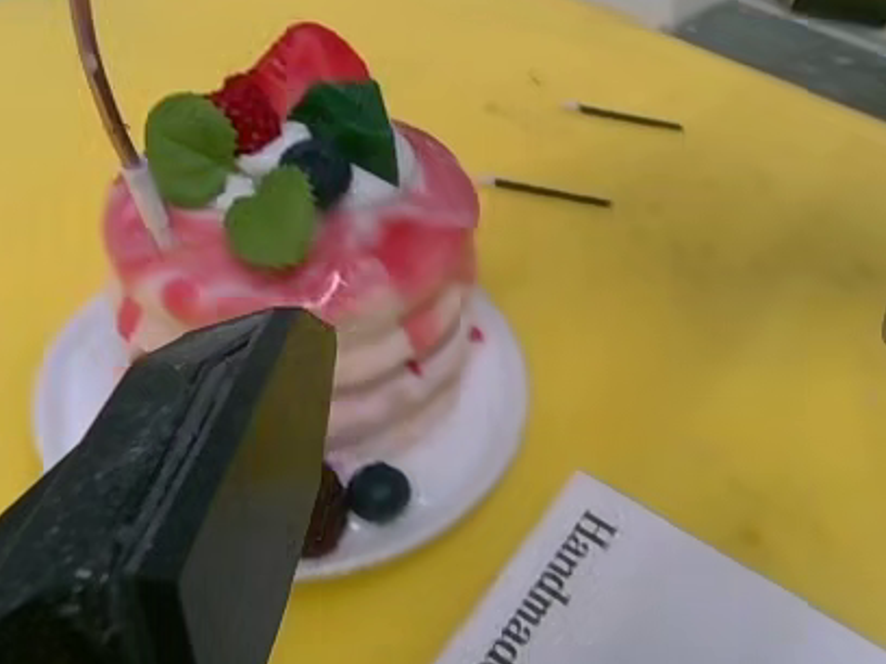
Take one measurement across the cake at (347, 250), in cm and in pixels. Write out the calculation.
Actual size: about 7.9 cm
Edge pixels: (145, 149), (467, 311)
Apparent size = sqrt((467 - 145)^2 + (311 - 149)^2) = 360 px
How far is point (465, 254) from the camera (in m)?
0.202
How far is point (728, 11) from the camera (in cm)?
47.0
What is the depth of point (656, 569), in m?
0.192
